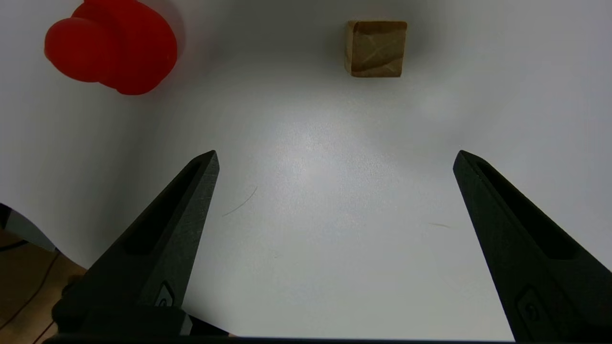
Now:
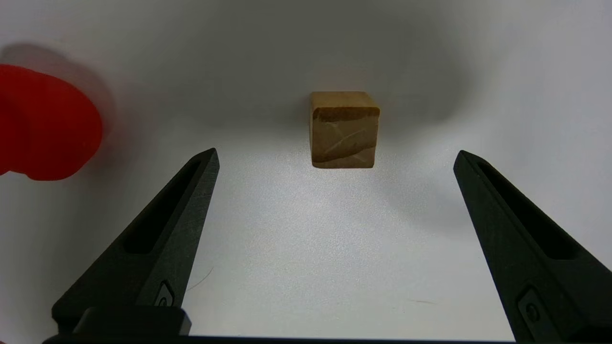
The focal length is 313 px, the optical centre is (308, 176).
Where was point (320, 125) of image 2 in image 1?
[359, 38]
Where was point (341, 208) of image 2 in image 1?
[369, 130]
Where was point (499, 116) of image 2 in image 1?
[508, 44]
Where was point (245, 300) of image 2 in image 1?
[283, 220]
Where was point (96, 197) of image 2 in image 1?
[163, 117]
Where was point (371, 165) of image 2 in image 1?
[399, 74]
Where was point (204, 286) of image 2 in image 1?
[249, 205]
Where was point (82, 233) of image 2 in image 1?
[149, 151]
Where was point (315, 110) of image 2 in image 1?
[356, 24]
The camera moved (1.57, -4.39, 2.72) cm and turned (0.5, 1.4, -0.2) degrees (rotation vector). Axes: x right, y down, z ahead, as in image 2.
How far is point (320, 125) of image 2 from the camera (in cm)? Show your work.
Match in image 1: (359, 38)
Lens distortion: small
Corrected for the turn = (359, 38) rotated by (-0.5, -1.4, 0.2) degrees = (351, 42)
Shift in y = 42 − 125 = -83 px
Pixels from centre = 42 − 176 = -134 px
Depth = (focal length × move down − pixels from centre × move ahead) ÷ shift = (313 × (-4.39) − (-134) × 2.72) ÷ (-83) = (-1374.07 − (-364.48)) ÷ (-83) = -1009.59 ÷ (-83) = 12.2 cm
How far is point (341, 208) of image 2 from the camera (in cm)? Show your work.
Match in image 1: (369, 130)
Lens distortion: small
Corrected for the turn = (369, 130) rotated by (-0.5, -1.4, 0.2) degrees = (361, 133)
Shift in y = 133 − 208 = -75 px
Pixels from centre = 133 − 176 = -43 px
Depth = (focal length × move down − pixels from centre × move ahead) ÷ shift = (313 × (-4.39) − (-43) × 2.72) ÷ (-75) = (-1374.07 − (-116.96)) ÷ (-75) = -1257.11 ÷ (-75) = 16.8 cm
